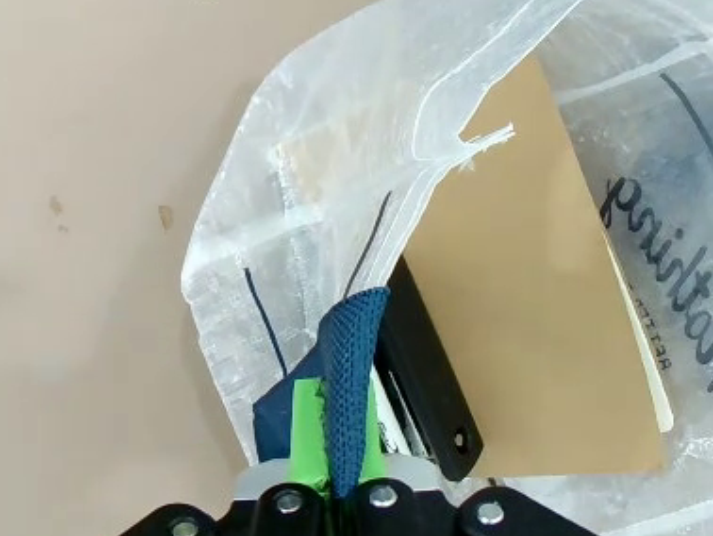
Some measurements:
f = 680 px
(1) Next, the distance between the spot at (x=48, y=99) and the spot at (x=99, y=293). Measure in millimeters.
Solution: about 112mm
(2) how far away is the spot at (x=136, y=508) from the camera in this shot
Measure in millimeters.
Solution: about 336mm
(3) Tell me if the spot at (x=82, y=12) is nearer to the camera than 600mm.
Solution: yes
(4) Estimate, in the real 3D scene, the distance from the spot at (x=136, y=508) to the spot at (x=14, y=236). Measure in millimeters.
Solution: about 158mm
